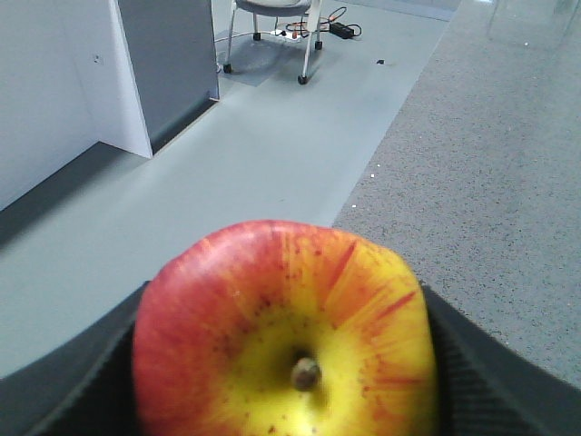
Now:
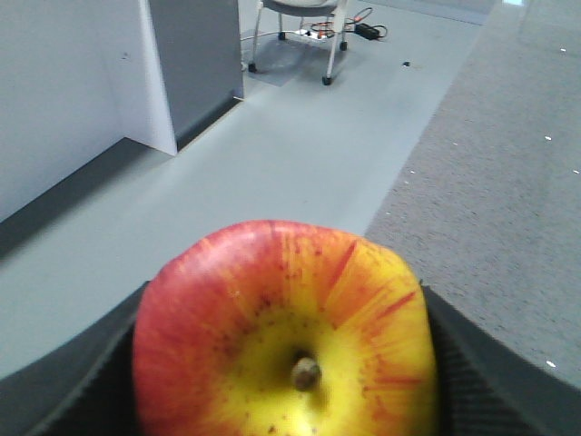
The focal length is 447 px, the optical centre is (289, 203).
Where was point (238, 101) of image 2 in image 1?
[214, 102]
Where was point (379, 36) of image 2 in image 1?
[354, 35]
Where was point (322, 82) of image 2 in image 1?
[298, 81]
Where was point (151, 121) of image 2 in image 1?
[125, 124]
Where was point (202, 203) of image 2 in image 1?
[180, 204]
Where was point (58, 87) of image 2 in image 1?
[28, 92]
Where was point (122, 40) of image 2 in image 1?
[92, 42]
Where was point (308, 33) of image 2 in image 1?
[283, 33]
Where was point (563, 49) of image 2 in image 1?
[526, 43]
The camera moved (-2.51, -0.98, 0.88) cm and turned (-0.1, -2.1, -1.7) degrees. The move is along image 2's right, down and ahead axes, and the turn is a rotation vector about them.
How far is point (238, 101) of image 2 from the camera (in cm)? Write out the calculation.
Same point in image 1: (214, 102)
Lens distortion: small
Corrected for the turn = (214, 102) rotated by (0.1, 2.1, 1.7) degrees = (234, 100)
Shift in x = 234 - 238 = -4 px, too small to triangulate
Estimated depth: about 251.6 cm
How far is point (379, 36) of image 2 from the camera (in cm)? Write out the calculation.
Same point in image 1: (354, 35)
Lens distortion: small
Corrected for the turn = (354, 35) rotated by (0.1, 2.1, 1.7) degrees = (376, 35)
Shift in x = 376 - 379 = -3 px, too small to triangulate
Estimated depth: about 319.3 cm
